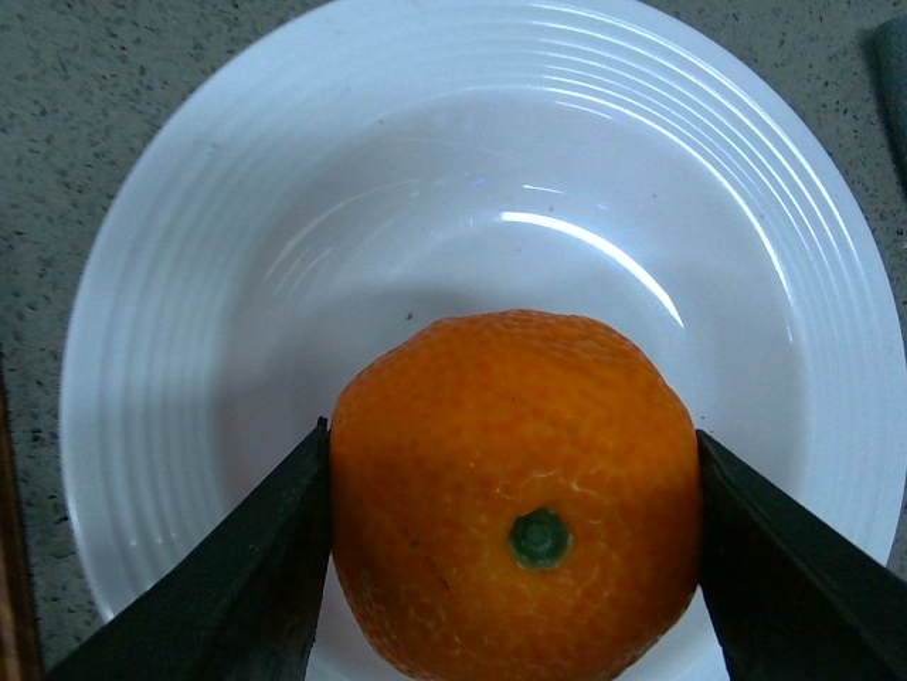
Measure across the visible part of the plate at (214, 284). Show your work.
True size ≈ 20.9 cm
Opposite edges: (71, 320), (882, 262)
Apparent size = √((882 - 71)² + (320 - 262)²) = 813 px
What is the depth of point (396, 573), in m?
0.08
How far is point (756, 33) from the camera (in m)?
0.21
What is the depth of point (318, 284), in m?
0.15
